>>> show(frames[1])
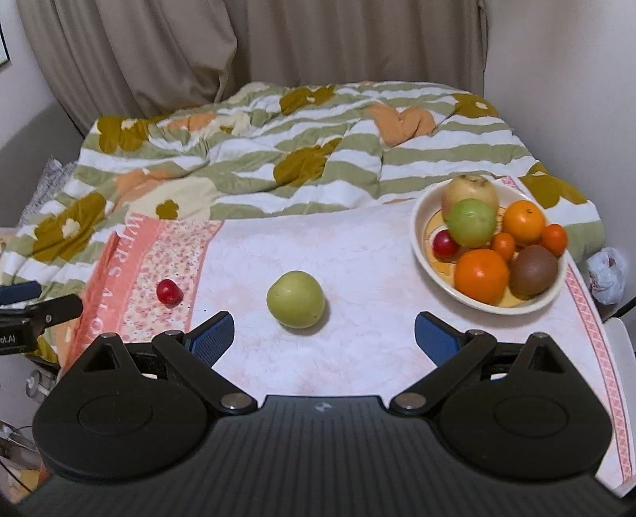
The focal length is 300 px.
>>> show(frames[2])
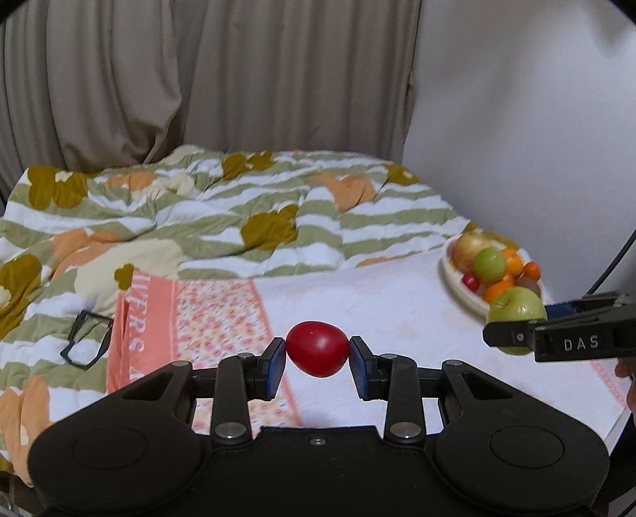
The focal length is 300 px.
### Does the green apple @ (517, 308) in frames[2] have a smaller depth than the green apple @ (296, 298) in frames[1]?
yes

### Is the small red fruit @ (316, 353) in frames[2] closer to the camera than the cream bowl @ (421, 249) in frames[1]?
yes

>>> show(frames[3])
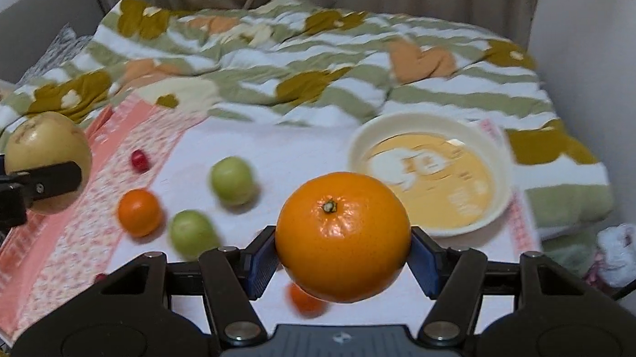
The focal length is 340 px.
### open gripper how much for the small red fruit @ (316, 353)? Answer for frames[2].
1.3 inches

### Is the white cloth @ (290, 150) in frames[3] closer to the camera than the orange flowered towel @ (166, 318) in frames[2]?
no

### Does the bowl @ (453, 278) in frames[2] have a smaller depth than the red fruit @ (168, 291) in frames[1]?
no

